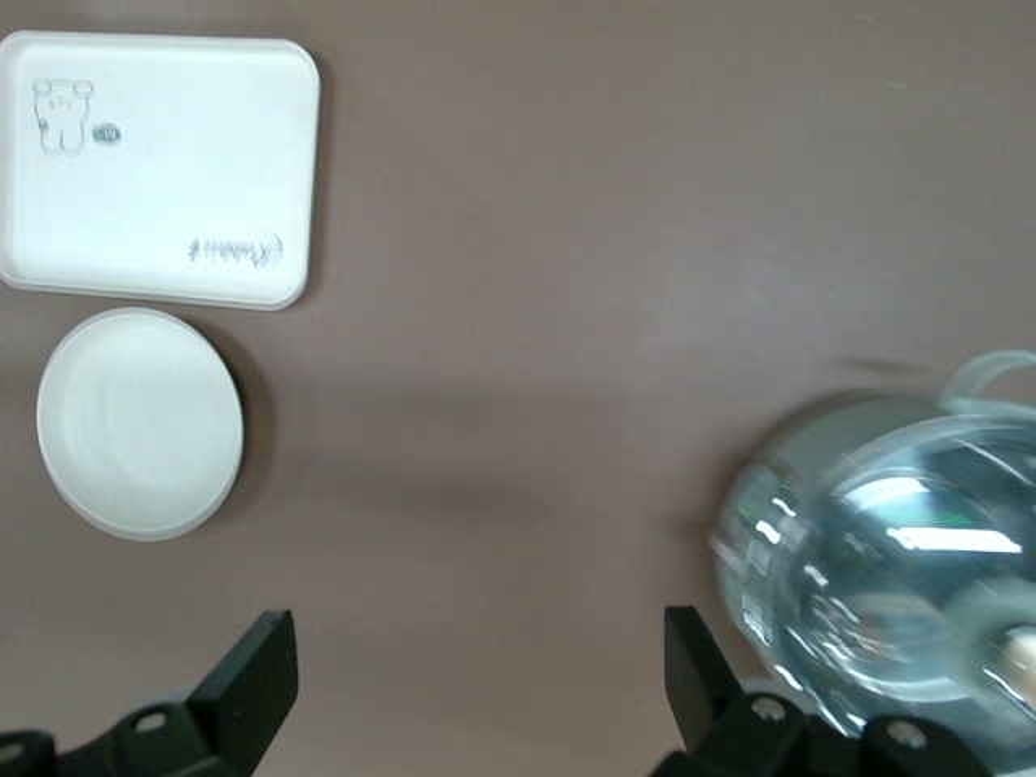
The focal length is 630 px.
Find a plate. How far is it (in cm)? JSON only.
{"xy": [138, 408], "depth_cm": 55.9}
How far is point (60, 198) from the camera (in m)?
0.556
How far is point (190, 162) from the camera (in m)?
0.535
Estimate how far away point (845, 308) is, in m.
0.470
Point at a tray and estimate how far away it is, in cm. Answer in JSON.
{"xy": [159, 154], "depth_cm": 53.9}
